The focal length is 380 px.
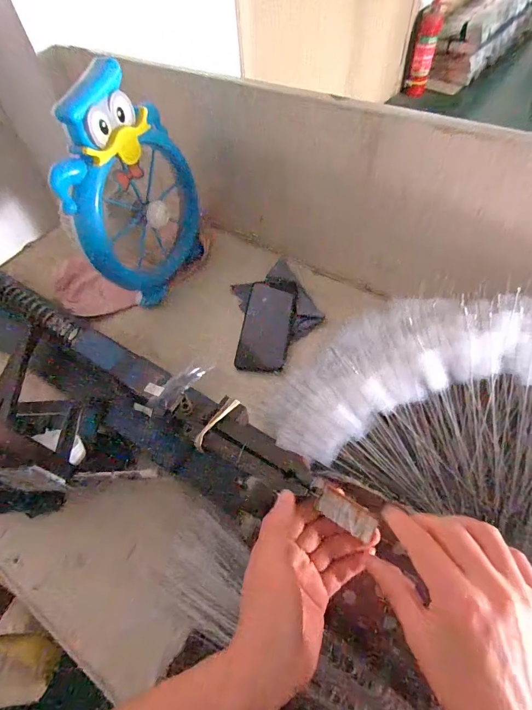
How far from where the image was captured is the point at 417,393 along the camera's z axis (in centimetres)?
37.4

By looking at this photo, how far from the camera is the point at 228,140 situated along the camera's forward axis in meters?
0.586

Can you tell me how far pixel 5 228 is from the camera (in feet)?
3.562

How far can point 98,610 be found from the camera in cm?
41.7

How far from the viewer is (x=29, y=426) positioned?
1.371 ft

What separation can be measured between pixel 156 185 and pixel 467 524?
2.034ft

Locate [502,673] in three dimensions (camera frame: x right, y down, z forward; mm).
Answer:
(125, 168, 199)

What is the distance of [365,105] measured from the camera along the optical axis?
439 millimetres

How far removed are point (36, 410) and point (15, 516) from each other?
0.464ft

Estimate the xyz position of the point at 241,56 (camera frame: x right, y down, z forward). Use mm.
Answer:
(-89, -1063, 1342)

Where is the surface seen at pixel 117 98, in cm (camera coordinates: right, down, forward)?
(-18.3, -31.6, 46.5)

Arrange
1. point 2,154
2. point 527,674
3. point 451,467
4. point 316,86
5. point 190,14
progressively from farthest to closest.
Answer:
point 316,86 → point 190,14 → point 2,154 → point 451,467 → point 527,674

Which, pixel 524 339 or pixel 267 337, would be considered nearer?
pixel 524 339

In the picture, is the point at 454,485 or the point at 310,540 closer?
the point at 310,540

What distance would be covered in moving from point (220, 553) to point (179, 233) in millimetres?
507

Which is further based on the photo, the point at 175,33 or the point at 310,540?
the point at 175,33

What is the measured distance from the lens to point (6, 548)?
1.476 feet

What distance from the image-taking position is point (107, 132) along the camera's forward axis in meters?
0.466

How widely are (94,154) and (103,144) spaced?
0.070 ft

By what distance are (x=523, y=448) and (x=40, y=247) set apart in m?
0.859

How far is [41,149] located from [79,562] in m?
1.139

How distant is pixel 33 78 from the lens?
1002 mm

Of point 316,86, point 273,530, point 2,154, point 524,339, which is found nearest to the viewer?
point 273,530
